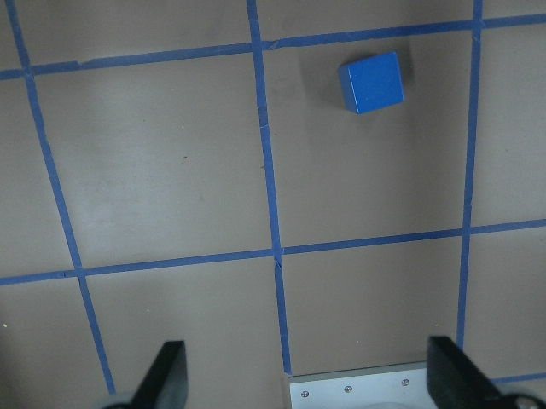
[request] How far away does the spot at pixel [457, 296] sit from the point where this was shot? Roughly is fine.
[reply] 21 inches
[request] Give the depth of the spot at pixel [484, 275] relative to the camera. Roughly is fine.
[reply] 20 inches
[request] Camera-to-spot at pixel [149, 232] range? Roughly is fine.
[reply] 19 inches
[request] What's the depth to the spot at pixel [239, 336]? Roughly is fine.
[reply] 21 inches
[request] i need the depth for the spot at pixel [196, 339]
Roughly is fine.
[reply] 21 inches
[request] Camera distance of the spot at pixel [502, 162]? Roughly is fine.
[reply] 19 inches
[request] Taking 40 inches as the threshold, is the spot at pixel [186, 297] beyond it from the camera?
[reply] no
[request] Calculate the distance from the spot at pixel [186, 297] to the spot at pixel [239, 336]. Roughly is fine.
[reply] 3 inches
